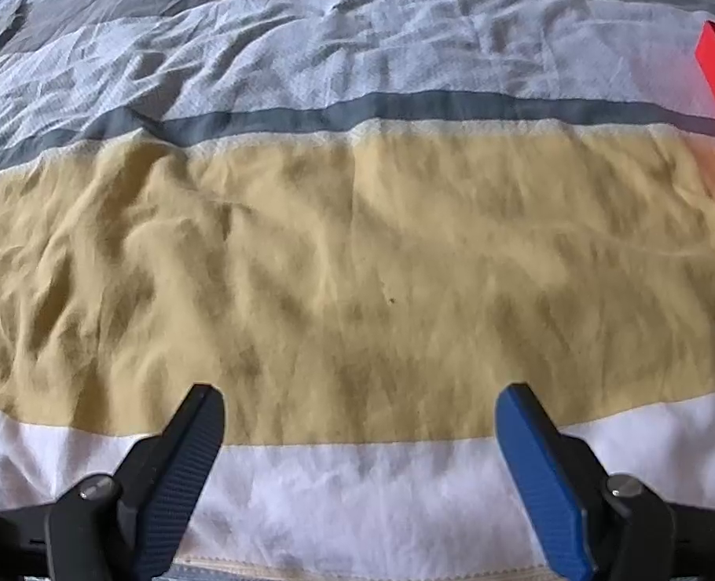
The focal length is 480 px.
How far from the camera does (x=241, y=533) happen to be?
15.1 centimetres

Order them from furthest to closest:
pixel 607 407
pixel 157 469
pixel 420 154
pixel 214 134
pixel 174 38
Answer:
pixel 174 38 > pixel 214 134 > pixel 420 154 > pixel 607 407 > pixel 157 469

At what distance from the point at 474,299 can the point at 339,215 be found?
0.247ft

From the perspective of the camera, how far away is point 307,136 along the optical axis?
0.851 ft

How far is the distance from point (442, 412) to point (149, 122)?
23.7 centimetres

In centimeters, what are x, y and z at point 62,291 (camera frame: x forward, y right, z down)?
(20.8, -14.6, 0.2)

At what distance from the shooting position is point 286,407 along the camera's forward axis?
17.5 centimetres

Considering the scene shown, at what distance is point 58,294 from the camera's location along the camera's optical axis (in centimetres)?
20.7

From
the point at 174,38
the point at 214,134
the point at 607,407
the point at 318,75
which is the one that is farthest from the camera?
the point at 174,38

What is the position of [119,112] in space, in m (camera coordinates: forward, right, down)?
(0.272, -0.156, -0.114)

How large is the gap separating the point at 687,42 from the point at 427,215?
33.7 cm

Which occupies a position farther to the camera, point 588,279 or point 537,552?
point 588,279

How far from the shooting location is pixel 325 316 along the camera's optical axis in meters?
0.192

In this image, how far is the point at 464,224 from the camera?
8.45 inches

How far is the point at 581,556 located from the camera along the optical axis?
63 mm

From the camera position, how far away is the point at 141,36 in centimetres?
34.0

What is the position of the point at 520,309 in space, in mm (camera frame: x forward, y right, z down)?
(183, 64, 8)

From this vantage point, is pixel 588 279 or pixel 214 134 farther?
pixel 214 134

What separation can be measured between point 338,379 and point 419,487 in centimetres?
5.0

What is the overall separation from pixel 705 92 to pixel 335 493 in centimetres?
37.6

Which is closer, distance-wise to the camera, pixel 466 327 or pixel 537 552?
pixel 537 552

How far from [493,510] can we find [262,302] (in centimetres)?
12.1

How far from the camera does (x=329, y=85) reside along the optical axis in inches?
11.13
